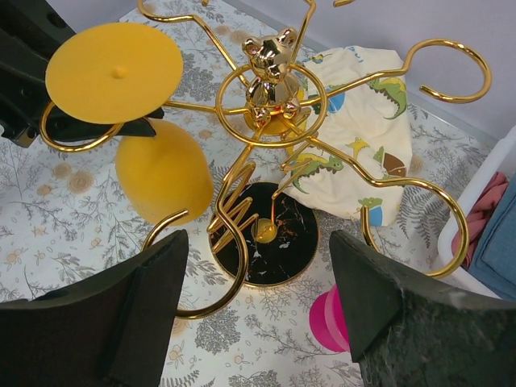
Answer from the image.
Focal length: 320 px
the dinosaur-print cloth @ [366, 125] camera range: 48.1 cm
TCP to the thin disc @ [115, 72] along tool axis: 8.8 cm
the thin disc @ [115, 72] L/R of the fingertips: left
